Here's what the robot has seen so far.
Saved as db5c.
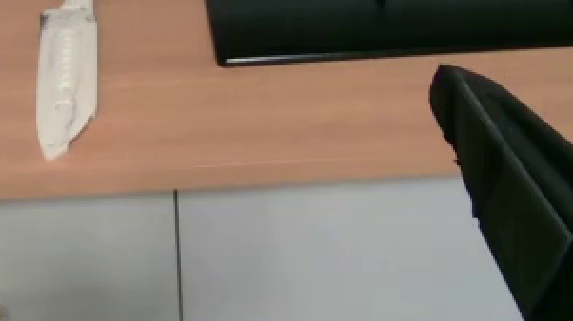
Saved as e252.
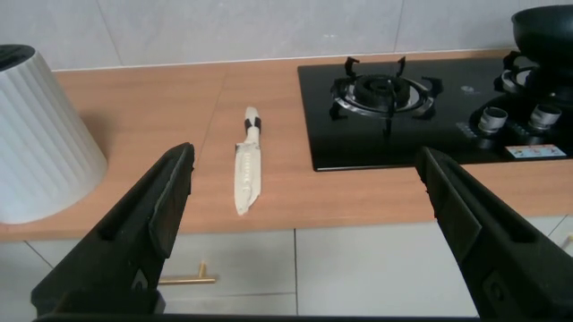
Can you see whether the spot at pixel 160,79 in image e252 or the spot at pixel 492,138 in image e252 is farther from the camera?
the spot at pixel 160,79 in image e252
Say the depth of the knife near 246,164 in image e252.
18.3 in
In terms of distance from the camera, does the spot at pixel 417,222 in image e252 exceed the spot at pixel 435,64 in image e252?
no
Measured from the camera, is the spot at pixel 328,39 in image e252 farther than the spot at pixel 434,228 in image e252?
yes
